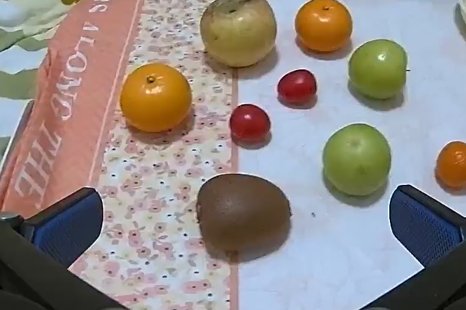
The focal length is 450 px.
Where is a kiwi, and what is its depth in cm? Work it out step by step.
Position in the image: (242, 214)
Endpoints: (196, 212), (290, 212)
Size in pixels = 290 − 196 = 94 px
Actual size ≈ 6.2 cm
Depth = focal length × actual size / size in pixels = 450 × 6.2 / 94 = 29.7 cm
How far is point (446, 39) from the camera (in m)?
0.468
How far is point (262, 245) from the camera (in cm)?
29.7
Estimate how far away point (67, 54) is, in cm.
42.2
